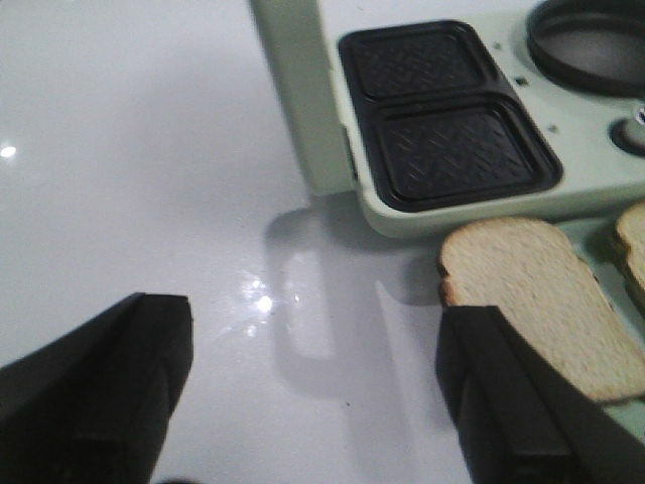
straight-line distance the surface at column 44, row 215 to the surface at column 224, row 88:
22.7 cm.
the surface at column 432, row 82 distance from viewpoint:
44.6 cm.
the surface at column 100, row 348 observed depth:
8.6 cm.
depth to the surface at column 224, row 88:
55.6 cm.
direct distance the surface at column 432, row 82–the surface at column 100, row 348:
41.1 cm.
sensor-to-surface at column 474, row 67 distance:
45.4 cm.
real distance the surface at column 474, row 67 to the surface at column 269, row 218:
23.2 cm.
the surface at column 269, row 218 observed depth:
42.8 cm.
